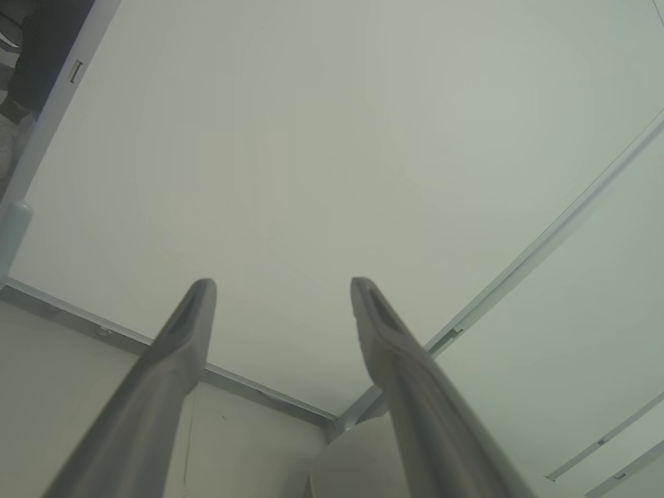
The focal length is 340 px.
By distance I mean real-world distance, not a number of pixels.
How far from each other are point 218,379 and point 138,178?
0.579 m

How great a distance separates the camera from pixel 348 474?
2.010 feet

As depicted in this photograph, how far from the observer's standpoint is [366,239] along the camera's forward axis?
0.757m

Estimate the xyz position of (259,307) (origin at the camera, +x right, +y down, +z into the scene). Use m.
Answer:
(-0.165, 0.134, 0.759)

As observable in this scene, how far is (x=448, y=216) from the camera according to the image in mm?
786

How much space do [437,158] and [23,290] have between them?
2.878 feet

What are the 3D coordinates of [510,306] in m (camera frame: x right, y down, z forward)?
(0.484, 0.158, 0.969)

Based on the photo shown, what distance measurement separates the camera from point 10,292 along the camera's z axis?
635 millimetres

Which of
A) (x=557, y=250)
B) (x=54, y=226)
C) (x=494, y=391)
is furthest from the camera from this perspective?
(x=494, y=391)

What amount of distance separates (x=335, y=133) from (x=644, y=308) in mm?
1123

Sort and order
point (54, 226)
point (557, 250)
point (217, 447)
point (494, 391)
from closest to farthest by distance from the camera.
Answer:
point (54, 226), point (217, 447), point (557, 250), point (494, 391)

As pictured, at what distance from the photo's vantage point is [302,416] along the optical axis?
1.005 meters

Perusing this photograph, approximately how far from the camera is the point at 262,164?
622mm

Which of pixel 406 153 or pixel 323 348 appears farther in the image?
pixel 323 348

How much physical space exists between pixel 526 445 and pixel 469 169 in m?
1.183

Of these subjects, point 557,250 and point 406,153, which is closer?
point 406,153

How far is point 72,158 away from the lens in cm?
52.4

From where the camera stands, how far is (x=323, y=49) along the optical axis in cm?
56.7

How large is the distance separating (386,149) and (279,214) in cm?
24.1

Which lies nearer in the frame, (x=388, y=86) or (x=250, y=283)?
(x=388, y=86)

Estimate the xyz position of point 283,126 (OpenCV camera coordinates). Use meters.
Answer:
(-0.086, -0.218, 0.604)

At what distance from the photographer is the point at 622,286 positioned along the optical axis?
1025 mm

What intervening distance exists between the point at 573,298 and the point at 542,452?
2.615 feet
